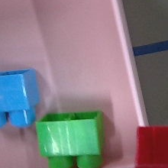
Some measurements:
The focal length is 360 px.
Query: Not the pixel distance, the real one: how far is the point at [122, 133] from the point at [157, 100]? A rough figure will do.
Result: 5 centimetres
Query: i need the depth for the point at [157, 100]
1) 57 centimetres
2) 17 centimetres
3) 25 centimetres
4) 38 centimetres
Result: 4
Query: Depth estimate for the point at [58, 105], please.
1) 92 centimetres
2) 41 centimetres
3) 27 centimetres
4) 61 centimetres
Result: 2
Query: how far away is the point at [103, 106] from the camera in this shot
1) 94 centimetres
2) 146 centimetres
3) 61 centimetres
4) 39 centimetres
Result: 4
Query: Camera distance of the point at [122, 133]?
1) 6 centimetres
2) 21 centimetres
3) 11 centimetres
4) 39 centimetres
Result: 4
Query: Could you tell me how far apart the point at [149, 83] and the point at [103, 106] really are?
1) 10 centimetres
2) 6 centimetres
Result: 2
